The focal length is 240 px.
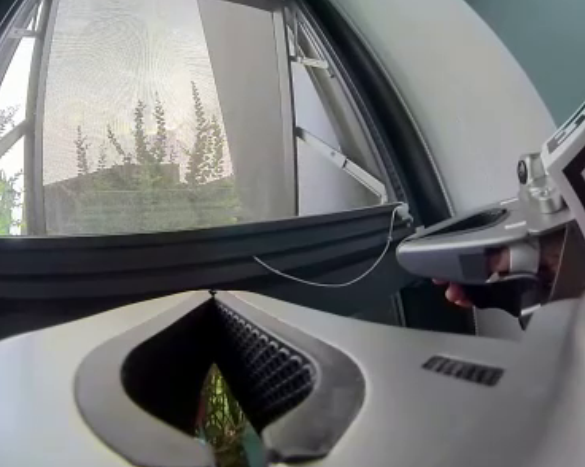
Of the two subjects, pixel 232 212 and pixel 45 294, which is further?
pixel 232 212

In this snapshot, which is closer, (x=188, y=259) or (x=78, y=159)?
(x=188, y=259)

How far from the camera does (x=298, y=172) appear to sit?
0.680 metres

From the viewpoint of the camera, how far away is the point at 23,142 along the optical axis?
0.262m

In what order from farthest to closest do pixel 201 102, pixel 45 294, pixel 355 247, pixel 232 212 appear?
pixel 232 212
pixel 201 102
pixel 355 247
pixel 45 294

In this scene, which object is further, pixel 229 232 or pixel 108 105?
pixel 108 105

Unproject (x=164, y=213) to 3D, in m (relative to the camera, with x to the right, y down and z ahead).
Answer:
(-0.304, -0.038, 0.526)

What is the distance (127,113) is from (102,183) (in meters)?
0.179

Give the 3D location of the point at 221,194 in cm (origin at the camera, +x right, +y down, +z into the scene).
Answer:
(-18.3, -9.9, 60.8)

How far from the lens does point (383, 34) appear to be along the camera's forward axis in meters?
0.435

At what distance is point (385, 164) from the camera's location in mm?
452

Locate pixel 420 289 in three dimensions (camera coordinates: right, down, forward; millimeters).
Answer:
(255, 117, 494)

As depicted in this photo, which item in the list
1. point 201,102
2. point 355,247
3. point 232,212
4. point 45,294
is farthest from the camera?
point 232,212

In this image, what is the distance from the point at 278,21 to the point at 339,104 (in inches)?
14.20

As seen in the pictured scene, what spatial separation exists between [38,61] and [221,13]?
517mm

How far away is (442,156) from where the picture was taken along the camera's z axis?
43.4 cm

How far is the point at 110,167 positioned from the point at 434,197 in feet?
2.216

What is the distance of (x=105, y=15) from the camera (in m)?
0.304

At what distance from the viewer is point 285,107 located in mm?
635

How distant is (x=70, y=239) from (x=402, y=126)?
553mm

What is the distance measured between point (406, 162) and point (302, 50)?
43.1 centimetres

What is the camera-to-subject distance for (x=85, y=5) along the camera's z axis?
0.262 meters

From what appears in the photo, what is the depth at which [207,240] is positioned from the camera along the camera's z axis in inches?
8.83
